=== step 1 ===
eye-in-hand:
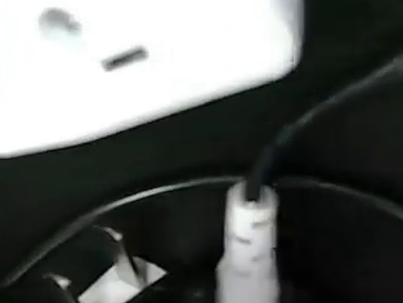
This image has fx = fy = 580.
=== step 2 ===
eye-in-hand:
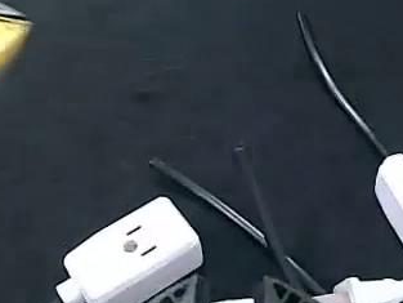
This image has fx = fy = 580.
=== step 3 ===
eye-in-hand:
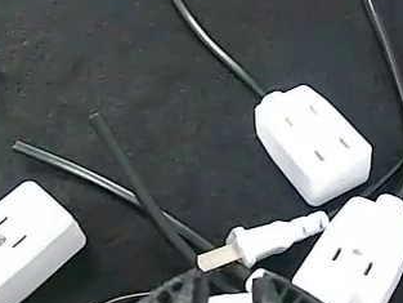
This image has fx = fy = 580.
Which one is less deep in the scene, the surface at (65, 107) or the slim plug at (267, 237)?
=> The slim plug at (267, 237)
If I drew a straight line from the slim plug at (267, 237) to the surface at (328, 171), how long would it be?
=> 3.7 centimeters
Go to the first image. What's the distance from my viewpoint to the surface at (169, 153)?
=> 10.6 centimeters
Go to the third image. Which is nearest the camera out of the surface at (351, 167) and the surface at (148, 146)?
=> The surface at (351, 167)
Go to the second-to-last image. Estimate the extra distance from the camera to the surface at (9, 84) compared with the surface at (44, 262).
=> 7.2 centimeters
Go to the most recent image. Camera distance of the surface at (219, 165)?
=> 25.1 centimeters
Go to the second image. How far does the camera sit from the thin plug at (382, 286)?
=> 21.2 centimeters
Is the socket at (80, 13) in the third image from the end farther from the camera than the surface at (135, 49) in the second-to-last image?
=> No
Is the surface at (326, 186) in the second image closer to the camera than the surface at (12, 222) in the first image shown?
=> No
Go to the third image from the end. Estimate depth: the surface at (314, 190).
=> 10.4 centimeters
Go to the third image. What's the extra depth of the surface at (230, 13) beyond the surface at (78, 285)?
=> 8.3 centimeters
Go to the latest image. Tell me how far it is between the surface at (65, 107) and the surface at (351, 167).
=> 13.6 centimeters
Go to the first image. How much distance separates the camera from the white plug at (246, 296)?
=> 10.4 centimeters
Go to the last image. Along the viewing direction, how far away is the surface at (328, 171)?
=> 22.0 centimeters
